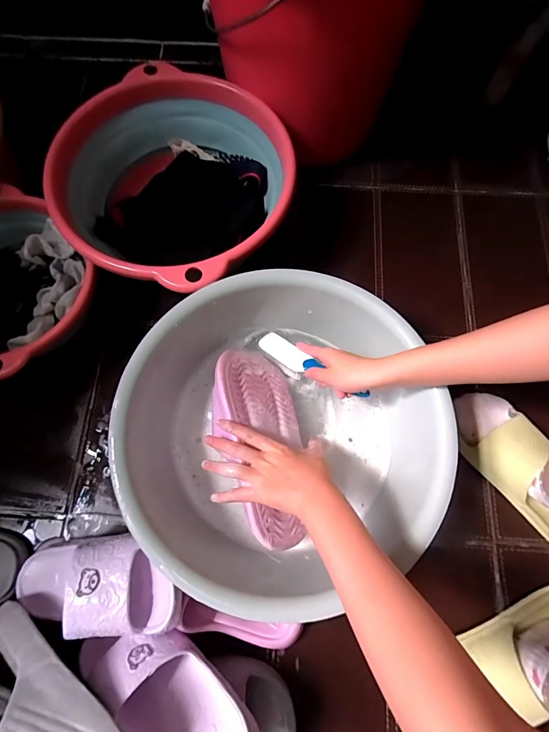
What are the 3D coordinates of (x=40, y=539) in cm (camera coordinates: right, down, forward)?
(-33.3, 24.6, 50.9)

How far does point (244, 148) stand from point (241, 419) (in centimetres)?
47.0

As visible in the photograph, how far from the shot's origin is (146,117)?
613mm

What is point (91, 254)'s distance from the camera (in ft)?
1.564

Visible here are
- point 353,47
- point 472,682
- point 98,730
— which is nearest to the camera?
point 472,682

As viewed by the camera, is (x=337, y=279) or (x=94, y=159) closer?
(x=337, y=279)

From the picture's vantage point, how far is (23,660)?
385 mm

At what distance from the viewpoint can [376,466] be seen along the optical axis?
506mm

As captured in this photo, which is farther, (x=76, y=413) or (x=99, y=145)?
(x=99, y=145)

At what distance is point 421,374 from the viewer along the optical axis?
39.2cm

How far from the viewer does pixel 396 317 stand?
1.477 feet

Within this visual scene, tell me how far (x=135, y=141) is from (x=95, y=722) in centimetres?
80.1

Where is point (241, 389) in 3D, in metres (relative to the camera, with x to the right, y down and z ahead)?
(-0.044, 0.031, 0.478)

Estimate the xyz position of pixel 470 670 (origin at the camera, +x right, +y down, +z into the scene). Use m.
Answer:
(0.129, 0.201, 0.236)

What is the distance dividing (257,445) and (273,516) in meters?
0.088

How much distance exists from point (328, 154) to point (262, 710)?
0.875 meters

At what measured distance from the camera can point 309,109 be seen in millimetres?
598

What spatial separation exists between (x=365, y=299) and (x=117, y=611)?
0.458 metres

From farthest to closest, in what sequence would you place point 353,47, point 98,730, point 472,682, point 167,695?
point 353,47, point 167,695, point 98,730, point 472,682

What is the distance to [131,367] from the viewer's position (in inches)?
16.45

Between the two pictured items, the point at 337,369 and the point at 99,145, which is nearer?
the point at 337,369

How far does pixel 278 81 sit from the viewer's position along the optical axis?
0.548 meters

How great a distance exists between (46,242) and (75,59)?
54.5cm
